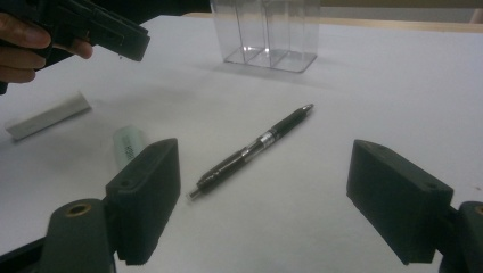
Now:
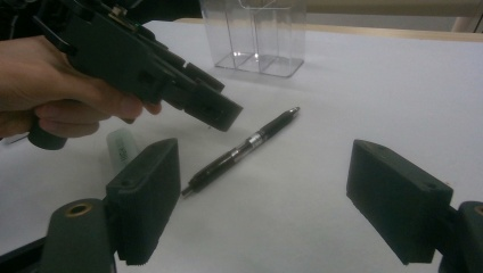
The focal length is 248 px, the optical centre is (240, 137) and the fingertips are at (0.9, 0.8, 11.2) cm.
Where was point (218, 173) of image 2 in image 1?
[227, 174]
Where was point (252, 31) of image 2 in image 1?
[263, 25]
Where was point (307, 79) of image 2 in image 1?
[320, 74]
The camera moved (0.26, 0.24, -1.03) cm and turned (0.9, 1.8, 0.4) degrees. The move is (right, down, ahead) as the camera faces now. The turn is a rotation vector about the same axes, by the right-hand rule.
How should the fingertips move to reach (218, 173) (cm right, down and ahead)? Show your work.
In image 1: (227, 174)
Lens distortion: small
Without the rotation = (227, 174) rotated by (-0.9, -1.8, -0.4) degrees = (219, 178)
Parallax in y = 178 - 173 = 5 px, too small to triangulate
Depth ~ 21.0 cm
Right of the camera = (x - centre x) * depth / focal length = (218 - 240) * 21.0 / 248 = -1.9 cm
Down from the camera = (y - centre y) * depth / focal length = (173 - 137) * 21.0 / 248 = 3.0 cm
From the fingertips = (right, down, depth) - fingertips = (-1.9, 3.0, 21.0) - (0.9, 0.8, 11.2) = (-2.8, 2.2, 9.8) cm
Between the fingers? no
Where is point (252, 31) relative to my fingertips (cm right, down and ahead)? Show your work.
In image 1: (263, 25)
Lens distortion: small
Without the rotation = (263, 25) rotated by (-0.9, -1.8, -0.4) degrees = (254, 30)
Parallax in x = 254 - 252 = 2 px, too small to triangulate
Depth ~ 30.8 cm
Right of the camera = (x - centre x) * depth / focal length = (252 - 240) * 30.8 / 248 = 1.5 cm
Down from the camera = (y - centre y) * depth / focal length = (31 - 137) * 30.8 / 248 = -13.2 cm
From the fingertips = (right, down, depth) - fingertips = (1.5, -13.2, 30.8) - (0.9, 0.8, 11.2) = (0.6, -14.0, 19.6) cm
Between the fingers? no
